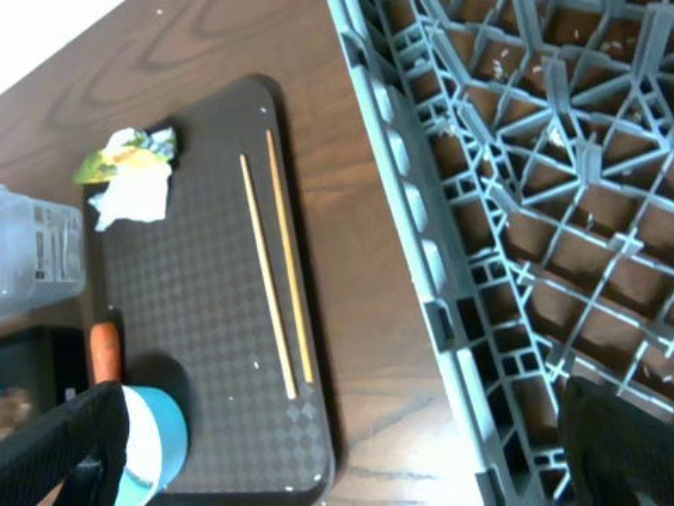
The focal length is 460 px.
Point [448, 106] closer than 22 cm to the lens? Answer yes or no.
No
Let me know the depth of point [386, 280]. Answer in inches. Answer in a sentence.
The distance from the camera to point [386, 280] is 15.1 in.
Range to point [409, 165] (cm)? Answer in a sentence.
Point [409, 165] appears at a camera distance of 30.3 cm.
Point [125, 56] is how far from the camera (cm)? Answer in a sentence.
From where the picture was taken, point [125, 56] is about 57.7 cm away.
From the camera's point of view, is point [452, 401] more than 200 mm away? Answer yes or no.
Yes
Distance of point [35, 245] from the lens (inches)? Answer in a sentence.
The z-distance from the camera to point [35, 245] is 20.7 in.
